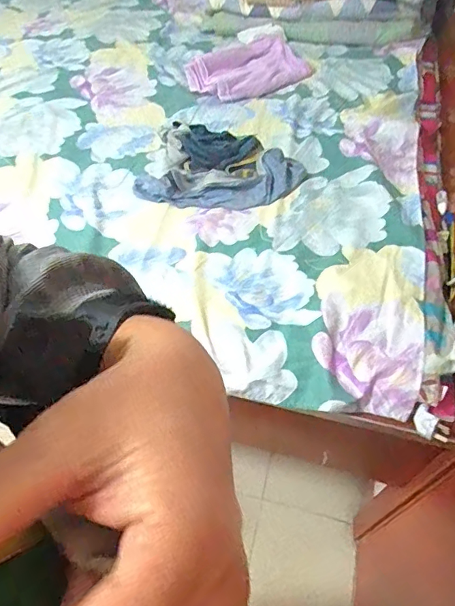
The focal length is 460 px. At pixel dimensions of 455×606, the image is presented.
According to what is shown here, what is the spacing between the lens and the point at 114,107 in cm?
123.5

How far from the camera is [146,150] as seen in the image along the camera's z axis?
1.13 metres

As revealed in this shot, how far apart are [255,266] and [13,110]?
79.7 centimetres

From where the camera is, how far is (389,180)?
105.5 centimetres

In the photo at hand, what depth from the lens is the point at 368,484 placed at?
1265 mm

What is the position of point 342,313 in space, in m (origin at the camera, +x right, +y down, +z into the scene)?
(0.202, 0.018, 0.807)

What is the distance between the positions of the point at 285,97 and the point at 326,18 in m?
0.43

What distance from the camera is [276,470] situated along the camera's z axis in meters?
1.30

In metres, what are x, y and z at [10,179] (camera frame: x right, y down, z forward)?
(-0.491, -0.280, 1.043)

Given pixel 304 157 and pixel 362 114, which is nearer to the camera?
pixel 304 157

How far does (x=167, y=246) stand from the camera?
3.022ft

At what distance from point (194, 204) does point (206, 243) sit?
0.378ft

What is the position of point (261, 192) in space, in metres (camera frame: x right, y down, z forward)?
(0.074, -0.244, 1.016)

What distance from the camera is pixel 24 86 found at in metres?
1.30

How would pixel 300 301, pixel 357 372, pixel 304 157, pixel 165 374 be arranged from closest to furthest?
pixel 165 374, pixel 357 372, pixel 300 301, pixel 304 157

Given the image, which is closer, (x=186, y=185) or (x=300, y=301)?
(x=300, y=301)

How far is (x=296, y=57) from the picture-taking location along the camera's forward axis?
1423 millimetres

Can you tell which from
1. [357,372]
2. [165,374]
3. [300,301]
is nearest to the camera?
[165,374]

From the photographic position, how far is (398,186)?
41.10 inches

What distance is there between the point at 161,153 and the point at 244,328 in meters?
0.54

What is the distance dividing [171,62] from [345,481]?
1.32 meters

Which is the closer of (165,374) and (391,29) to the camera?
(165,374)

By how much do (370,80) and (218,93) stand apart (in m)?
0.46
